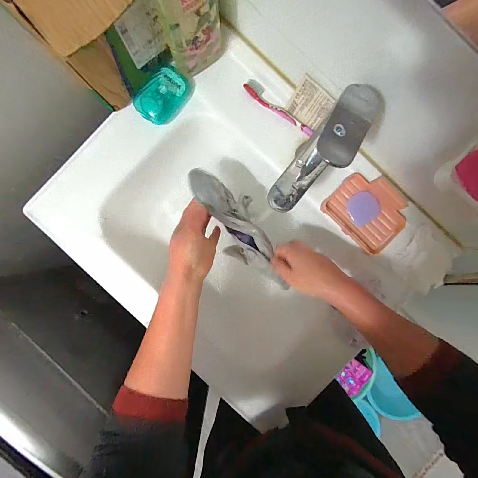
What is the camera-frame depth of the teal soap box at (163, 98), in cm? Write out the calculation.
Edges: (180, 72), (144, 119)
Actual size across the line of sight ≈ 9.7 cm
Size in pixels = √((180 - 144)² + (119 - 72)²) = 59 px
Focal length ≈ 240 px
Distance from the camera = focal length · actual size / size in pixels = 240 · 9.7 / 59 = 39.5 cm
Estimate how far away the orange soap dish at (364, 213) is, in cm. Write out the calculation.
Edges: (341, 182), (396, 236)
Actual size across the line of sight ≈ 13.1 cm
Size in pixels = √((396 - 341)² + (236 - 182)²) = 77 px
Distance from the camera = focal length · actual size / size in pixels = 240 · 13.1 / 77 = 40.8 cm
